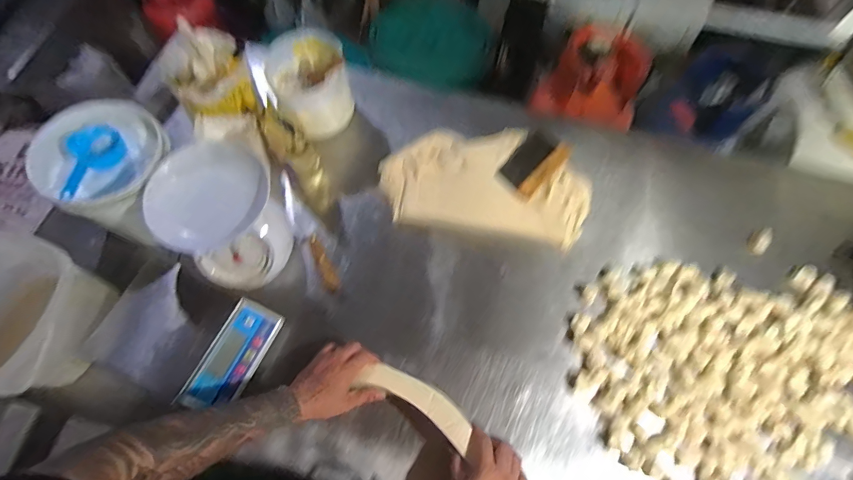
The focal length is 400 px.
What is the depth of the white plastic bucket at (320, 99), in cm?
86.5
